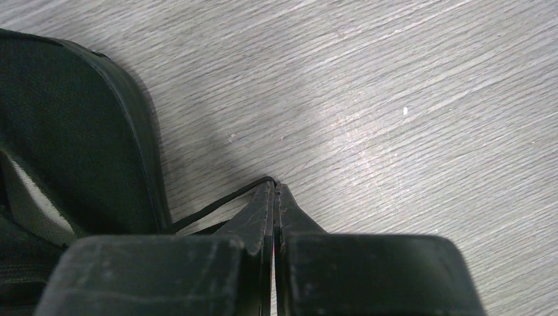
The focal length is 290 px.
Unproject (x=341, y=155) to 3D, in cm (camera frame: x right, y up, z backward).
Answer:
(3.3, 0.2, -15.4)

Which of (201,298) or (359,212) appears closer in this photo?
(201,298)

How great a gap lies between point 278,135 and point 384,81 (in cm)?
6.3

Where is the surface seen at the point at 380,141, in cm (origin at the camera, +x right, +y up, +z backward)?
(5.4, 1.0, -15.5)

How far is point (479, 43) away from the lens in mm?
152

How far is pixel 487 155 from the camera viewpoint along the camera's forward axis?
0.162 metres

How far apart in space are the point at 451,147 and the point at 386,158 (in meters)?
0.038

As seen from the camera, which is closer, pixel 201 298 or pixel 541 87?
pixel 201 298

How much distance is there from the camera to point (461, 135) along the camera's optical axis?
15.9cm

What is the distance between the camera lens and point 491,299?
0.581 feet

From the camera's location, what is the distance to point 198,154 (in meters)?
0.147

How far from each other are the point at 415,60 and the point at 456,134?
1.88 inches

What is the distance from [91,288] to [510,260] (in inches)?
8.76

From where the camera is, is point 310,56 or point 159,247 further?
point 310,56

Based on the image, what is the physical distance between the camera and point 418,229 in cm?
16.5

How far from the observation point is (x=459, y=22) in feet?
0.489

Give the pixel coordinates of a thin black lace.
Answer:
(218,203)

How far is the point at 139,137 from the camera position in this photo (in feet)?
0.390
